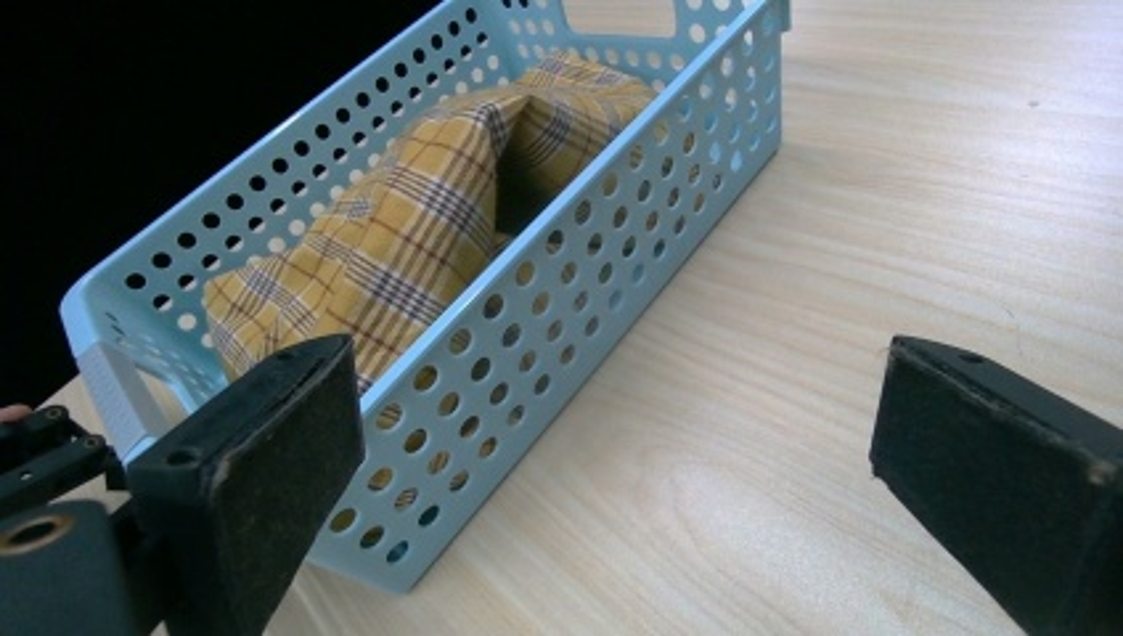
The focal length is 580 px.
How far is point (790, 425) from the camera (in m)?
0.197
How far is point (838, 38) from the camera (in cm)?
33.0
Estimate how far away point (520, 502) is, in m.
0.212
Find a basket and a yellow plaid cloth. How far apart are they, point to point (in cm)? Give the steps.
Basket: pixel (470, 396), depth ≈ 18.7 cm
Yellow plaid cloth: pixel (388, 258), depth ≈ 17.5 cm
Offset across the image ≈ 4.9 cm
Depth offset = 18.7 - 17.5 = 1.2 cm
Straight-line distance = √(offset across the image² + depth offset²) = √(4.9² + 1.2²) = 5.0 cm
